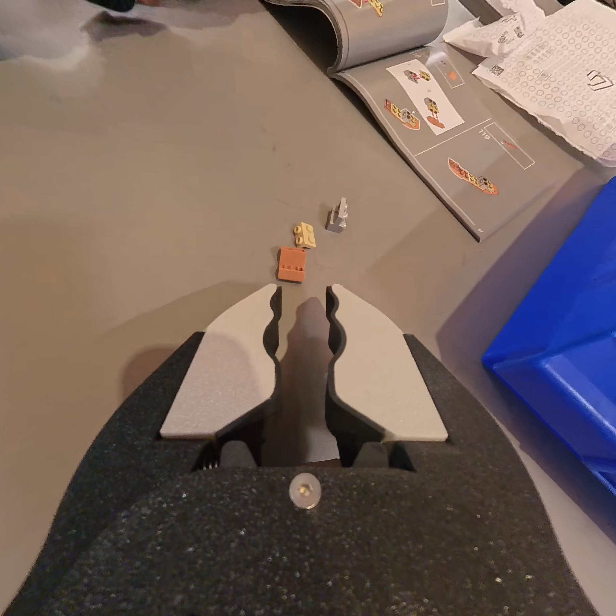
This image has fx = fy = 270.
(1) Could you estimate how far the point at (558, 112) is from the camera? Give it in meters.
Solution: About 0.262 meters
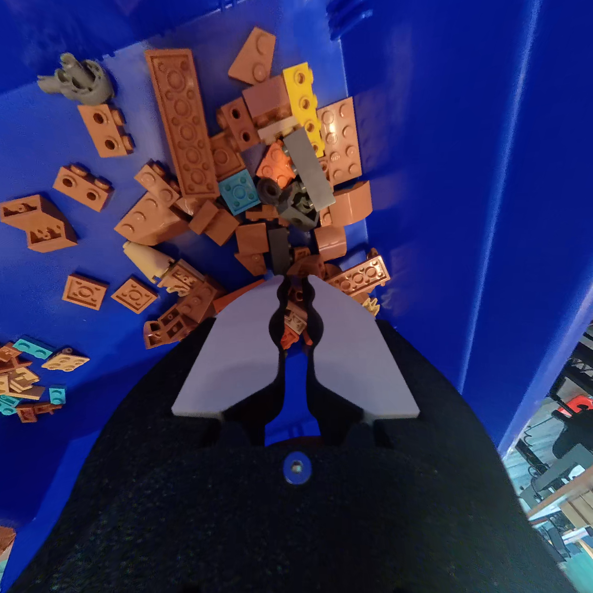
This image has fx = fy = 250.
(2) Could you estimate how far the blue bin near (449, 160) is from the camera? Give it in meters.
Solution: About 0.074 meters
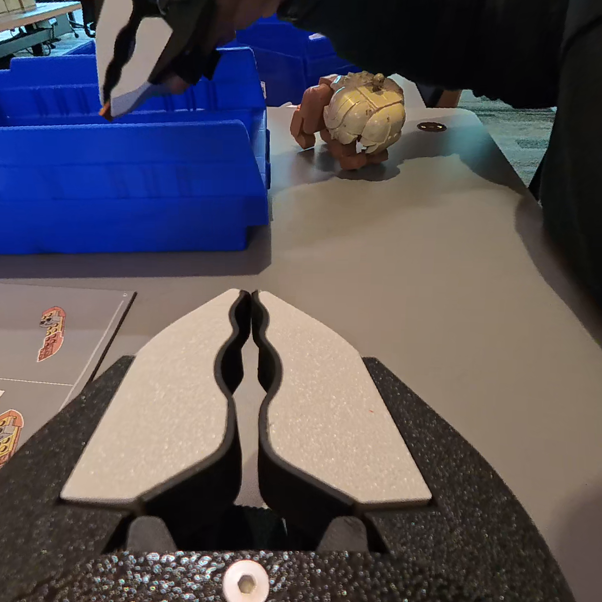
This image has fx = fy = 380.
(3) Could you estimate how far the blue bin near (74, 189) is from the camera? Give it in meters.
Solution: About 0.254 meters
